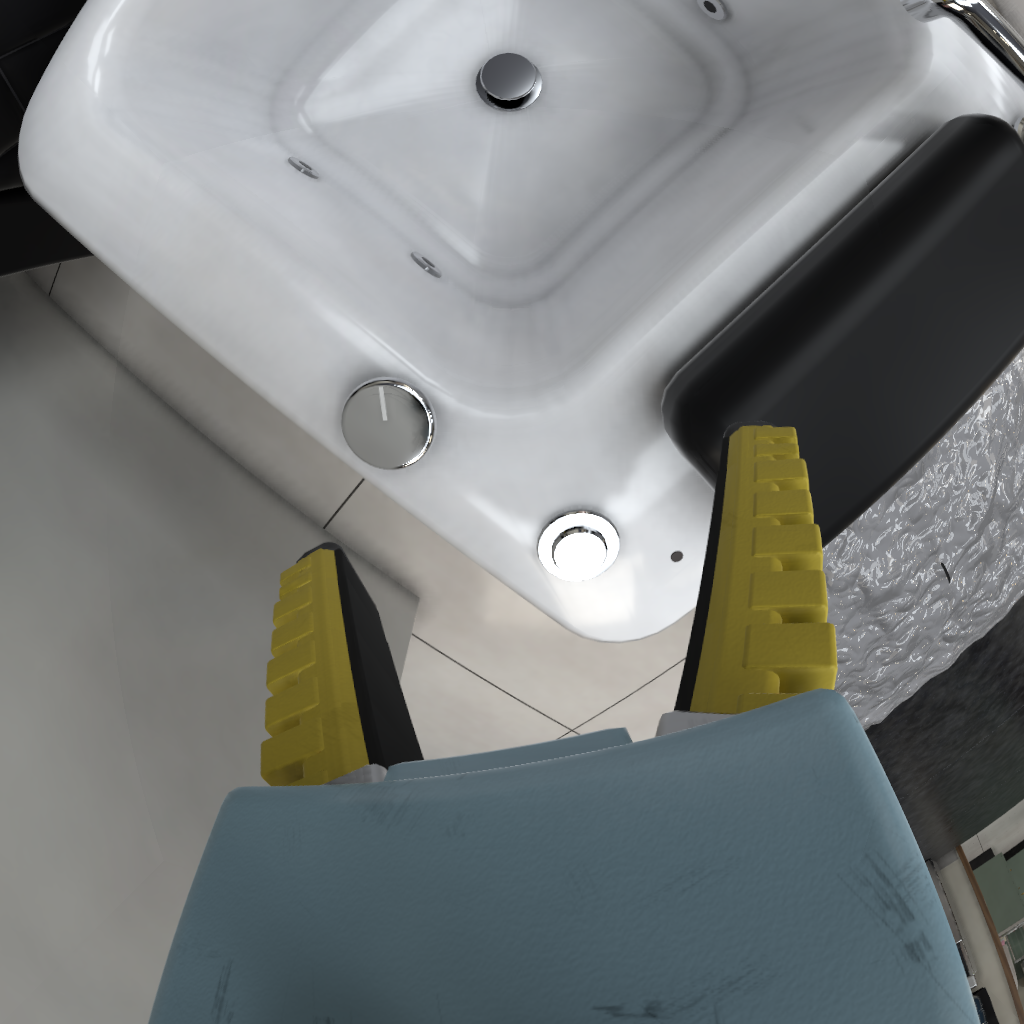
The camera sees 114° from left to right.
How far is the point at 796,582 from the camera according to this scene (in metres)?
0.070

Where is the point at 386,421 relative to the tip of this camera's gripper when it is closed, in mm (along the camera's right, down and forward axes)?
(-66, -48, 99)

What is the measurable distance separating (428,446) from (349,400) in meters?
0.045

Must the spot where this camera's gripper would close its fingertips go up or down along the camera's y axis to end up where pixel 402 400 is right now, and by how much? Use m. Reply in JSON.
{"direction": "up", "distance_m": 0.057}

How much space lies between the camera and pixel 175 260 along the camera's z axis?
209 mm

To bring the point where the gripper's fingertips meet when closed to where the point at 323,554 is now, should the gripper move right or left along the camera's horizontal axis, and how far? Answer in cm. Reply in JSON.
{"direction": "left", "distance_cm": 5.9}

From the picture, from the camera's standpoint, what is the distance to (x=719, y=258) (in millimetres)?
214

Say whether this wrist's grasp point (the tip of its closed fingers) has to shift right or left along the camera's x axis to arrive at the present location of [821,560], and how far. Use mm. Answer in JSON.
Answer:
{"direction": "right", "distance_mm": 45}

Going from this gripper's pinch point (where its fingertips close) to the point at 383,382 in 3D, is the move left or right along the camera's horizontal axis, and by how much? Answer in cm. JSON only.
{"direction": "left", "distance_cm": 6.6}

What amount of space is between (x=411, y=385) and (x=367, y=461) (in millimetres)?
46

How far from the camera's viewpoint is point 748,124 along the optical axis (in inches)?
11.77

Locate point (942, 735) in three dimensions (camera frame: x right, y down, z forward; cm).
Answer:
(135.3, 70.2, 111.2)

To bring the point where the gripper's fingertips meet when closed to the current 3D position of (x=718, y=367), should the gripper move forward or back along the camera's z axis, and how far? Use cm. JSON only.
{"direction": "forward", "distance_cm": 5.8}

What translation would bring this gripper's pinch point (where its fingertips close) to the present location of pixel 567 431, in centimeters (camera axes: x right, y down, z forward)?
(2.2, -4.6, 11.9)

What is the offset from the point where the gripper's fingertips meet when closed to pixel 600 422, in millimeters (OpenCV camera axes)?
(39, -50, 116)

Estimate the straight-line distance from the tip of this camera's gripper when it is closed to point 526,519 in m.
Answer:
0.145

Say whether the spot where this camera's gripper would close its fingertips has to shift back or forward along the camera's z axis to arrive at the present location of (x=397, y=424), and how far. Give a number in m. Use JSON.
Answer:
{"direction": "forward", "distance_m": 0.100}

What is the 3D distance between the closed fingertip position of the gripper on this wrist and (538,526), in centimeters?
14.8

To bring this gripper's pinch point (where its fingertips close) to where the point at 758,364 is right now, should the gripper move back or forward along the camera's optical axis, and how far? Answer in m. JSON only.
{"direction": "forward", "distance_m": 0.046}

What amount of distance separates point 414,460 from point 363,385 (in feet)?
0.147
